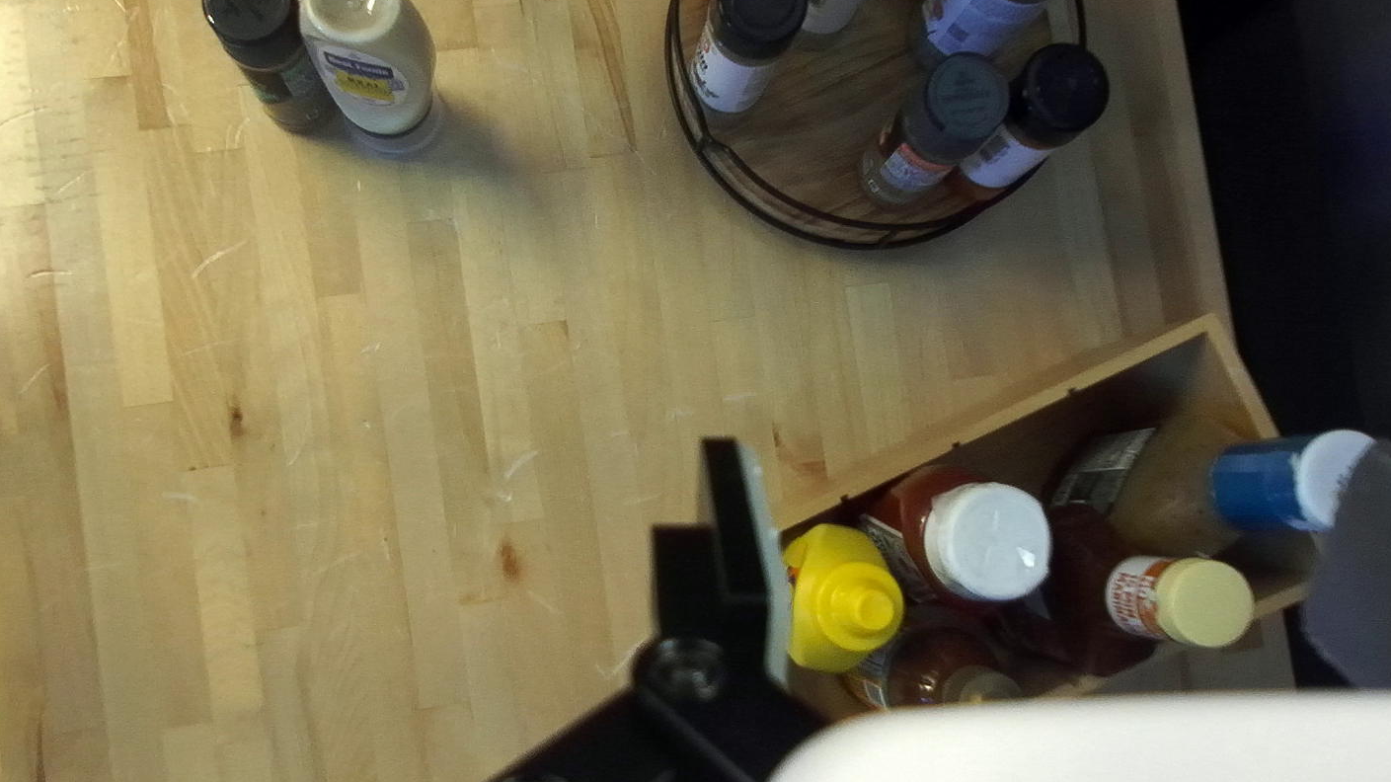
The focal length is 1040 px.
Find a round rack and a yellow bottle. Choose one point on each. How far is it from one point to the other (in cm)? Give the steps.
Round rack: pixel (779, 151), depth: about 59.7 cm
Yellow bottle: pixel (845, 602), depth: about 45.8 cm
Difference in the image plane: about 24.2 cm
Depth difference = 59.7 - 45.8 = 13.9 cm
Total distance = sqrt(difference in the image plane^2 + depth difference^2) = sqrt(24.2^2 + 13.9^2) = 27.9 cm
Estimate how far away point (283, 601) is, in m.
0.583
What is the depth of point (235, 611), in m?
0.580
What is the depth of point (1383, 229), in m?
0.718
